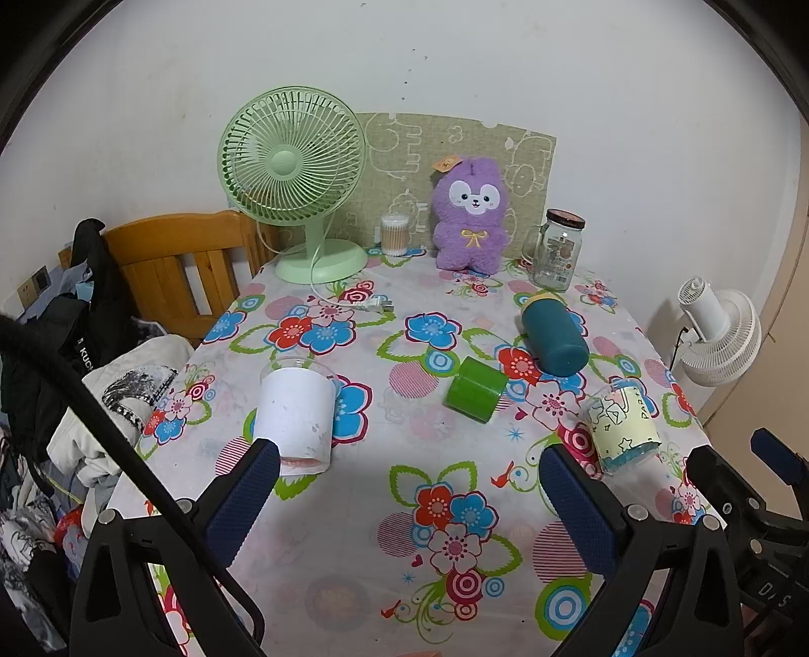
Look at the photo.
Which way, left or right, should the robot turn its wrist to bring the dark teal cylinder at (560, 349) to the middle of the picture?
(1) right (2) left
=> 1
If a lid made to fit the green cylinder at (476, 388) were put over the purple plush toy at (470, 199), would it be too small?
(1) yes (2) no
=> 1
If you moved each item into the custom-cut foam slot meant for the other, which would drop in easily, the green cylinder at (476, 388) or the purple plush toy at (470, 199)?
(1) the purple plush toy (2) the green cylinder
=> 2
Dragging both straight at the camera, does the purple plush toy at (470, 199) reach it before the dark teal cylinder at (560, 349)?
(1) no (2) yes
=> 1
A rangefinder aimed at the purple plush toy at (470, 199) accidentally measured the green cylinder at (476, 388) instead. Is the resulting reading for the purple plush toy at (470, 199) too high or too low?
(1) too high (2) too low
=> 2
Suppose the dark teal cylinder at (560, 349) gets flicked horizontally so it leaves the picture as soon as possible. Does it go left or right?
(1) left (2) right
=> 2
